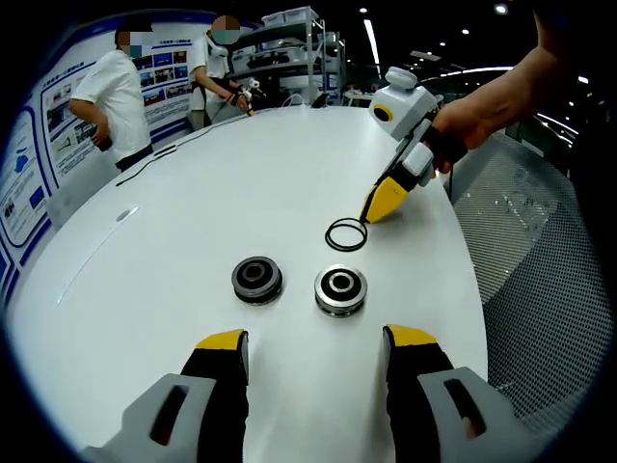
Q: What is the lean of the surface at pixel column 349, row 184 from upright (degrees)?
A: 90
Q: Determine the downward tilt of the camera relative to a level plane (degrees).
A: 40
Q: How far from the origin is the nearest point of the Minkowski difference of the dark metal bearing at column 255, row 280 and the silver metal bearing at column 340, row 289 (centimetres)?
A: 2.8
